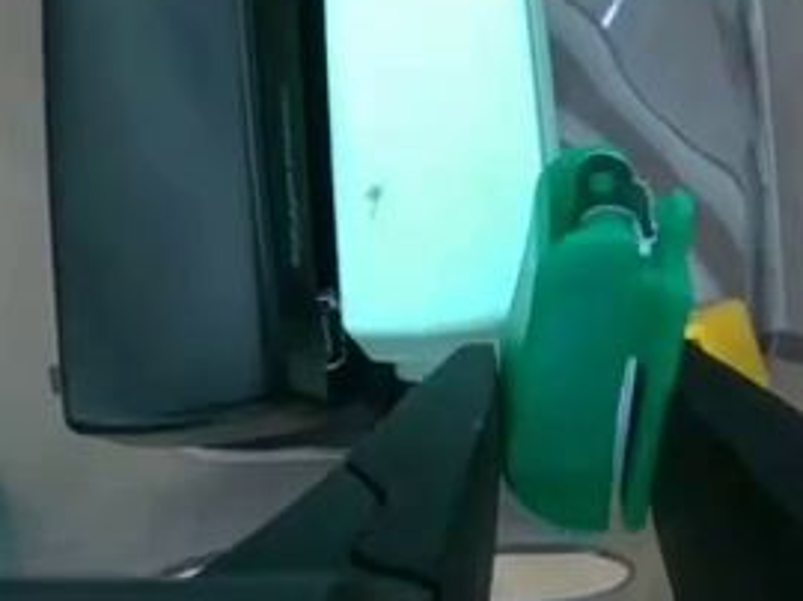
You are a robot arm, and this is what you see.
The breadth of the small green clip is about 1.6 centimetres.
